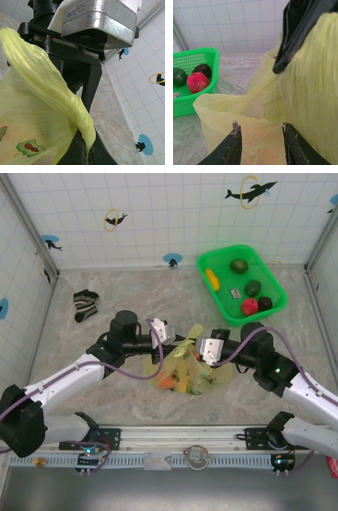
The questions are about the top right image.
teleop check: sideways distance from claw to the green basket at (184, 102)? left 19.6 centimeters
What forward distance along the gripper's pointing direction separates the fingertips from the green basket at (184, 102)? 21.5 centimeters
